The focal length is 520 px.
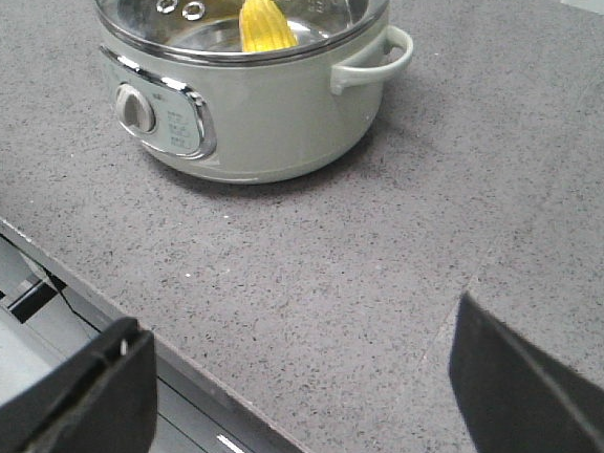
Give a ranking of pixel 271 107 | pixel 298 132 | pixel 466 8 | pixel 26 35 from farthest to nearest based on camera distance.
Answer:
pixel 466 8, pixel 26 35, pixel 298 132, pixel 271 107

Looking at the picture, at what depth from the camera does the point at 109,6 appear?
1.302ft

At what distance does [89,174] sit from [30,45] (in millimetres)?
243

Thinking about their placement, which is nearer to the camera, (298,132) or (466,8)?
(298,132)

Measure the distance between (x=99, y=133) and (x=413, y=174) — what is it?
303 millimetres

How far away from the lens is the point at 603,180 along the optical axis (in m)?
0.465

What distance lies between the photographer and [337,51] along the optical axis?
0.358m

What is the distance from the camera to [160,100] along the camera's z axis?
14.55 inches

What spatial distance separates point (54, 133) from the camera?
498mm

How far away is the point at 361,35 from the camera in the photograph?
1.207 ft

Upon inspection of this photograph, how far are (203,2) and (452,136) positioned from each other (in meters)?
0.278

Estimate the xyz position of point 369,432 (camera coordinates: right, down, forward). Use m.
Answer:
(0.042, 0.127, 0.327)

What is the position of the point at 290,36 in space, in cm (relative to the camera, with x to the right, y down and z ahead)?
(-1.0, -16.6, 44.7)

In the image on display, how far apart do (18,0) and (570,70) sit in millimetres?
679

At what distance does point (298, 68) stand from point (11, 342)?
1.144m

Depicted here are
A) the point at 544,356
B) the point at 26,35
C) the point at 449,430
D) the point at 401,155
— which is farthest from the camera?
the point at 26,35

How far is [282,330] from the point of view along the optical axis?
1.209 ft

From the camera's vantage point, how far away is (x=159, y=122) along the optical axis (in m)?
0.384

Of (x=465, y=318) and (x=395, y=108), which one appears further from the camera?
(x=395, y=108)

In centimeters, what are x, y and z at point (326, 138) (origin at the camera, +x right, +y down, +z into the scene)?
(2.0, -7.1, 41.4)

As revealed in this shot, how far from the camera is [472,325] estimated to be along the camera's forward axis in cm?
10.5

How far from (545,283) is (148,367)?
1.172 feet

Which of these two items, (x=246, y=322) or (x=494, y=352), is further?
(x=246, y=322)
